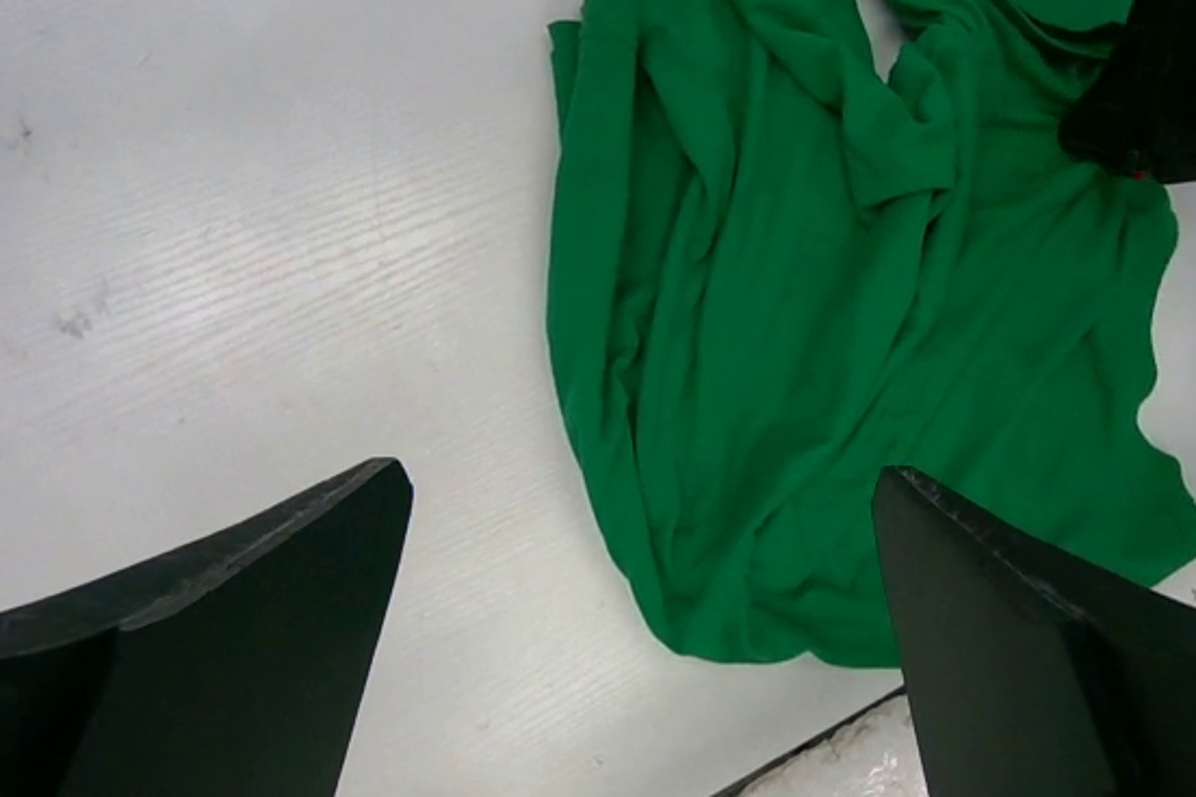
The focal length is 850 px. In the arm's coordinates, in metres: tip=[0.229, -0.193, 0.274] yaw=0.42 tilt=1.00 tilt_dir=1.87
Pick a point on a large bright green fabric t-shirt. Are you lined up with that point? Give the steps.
Large bright green fabric t-shirt: pixel (828, 271)
Going straight down, the gripper lands at: (549, 475)
Gap right in the image ≈ 0.134 m
Gap up in the image ≈ 0.102 m
Image right, in the arm's axes = (cos(yaw), sin(yaw)) = (cos(0.42), sin(0.42)) = (0.913, 0.408)
Image up, in the arm's axes = (-sin(yaw), cos(yaw)) = (-0.408, 0.913)
Move = gap right * image right + gap up * image up = 0.134 * (0.913, 0.408) + 0.102 * (-0.408, 0.913) = (0.081, 0.148) m
Goal = tip + move = (0.229, -0.193) + (0.081, 0.148) = (0.310, -0.045) m
Distance to move = sqrt(0.081^2 + 0.148^2) = 0.169 m
Lined up (within 0.02 m)? 0.169 >= 0.02, so no
